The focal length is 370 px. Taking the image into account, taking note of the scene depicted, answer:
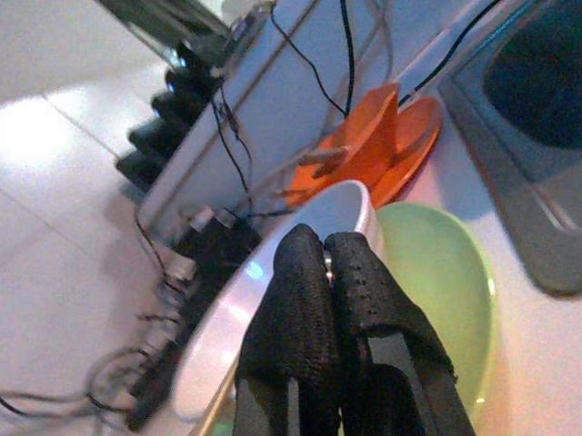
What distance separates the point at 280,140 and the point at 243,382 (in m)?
0.595

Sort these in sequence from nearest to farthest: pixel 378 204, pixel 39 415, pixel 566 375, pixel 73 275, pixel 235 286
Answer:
pixel 566 375 < pixel 235 286 < pixel 378 204 < pixel 39 415 < pixel 73 275

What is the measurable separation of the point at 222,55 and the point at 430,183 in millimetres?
382

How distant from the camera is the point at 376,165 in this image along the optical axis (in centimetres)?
38.5

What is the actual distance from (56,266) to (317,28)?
24.30 inches

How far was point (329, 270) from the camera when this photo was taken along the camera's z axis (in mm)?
80

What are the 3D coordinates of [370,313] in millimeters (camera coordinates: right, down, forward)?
(13, 17, 63)

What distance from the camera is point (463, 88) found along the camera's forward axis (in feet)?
1.316

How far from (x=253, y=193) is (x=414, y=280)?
0.525 metres

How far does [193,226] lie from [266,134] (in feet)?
0.732

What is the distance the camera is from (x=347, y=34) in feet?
1.478

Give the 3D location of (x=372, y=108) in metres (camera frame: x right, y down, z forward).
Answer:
(0.099, -0.138, 0.456)

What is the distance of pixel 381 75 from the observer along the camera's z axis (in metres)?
0.549

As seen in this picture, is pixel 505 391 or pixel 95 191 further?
pixel 95 191

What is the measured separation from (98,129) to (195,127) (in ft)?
1.441

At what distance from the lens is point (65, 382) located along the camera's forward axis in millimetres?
577

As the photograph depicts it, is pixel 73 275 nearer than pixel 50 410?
No

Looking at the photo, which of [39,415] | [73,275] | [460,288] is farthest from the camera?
[73,275]

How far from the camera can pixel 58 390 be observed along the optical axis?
568 millimetres

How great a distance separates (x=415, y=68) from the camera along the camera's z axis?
1.723 ft

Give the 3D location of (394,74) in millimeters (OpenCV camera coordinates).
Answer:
(151, -216, 545)

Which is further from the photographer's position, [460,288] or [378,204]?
[378,204]

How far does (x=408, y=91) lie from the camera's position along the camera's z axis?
53.2 cm
